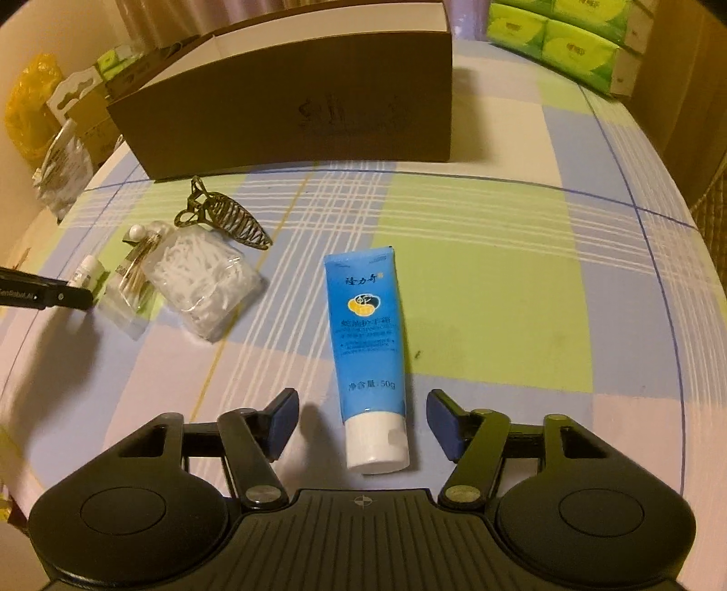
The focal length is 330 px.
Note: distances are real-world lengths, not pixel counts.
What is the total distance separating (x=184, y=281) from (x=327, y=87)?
0.584 feet

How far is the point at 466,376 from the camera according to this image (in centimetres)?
17.5

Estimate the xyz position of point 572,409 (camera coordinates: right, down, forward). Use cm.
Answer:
(11.4, 5.1, 15.5)

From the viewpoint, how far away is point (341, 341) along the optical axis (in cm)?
17.7

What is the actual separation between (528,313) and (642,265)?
118 mm

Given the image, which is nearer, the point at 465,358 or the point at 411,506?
the point at 411,506

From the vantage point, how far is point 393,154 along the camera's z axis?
26.9 centimetres

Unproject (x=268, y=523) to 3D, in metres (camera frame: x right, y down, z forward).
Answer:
(-0.016, 0.036, 0.049)

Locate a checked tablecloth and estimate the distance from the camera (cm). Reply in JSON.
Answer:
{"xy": [477, 254], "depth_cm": 21.5}

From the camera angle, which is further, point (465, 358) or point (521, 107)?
point (521, 107)

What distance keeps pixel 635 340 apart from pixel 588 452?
152mm

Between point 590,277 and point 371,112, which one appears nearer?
point 590,277

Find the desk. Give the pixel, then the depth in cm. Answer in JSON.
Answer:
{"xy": [491, 272], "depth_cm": 20.6}

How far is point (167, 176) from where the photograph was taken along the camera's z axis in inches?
12.72

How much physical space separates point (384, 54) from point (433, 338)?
0.643 feet

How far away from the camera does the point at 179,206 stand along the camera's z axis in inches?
11.68

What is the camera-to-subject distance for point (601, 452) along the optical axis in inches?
2.55

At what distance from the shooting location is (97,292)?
25.1 centimetres

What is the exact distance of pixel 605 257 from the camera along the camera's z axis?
19.9cm
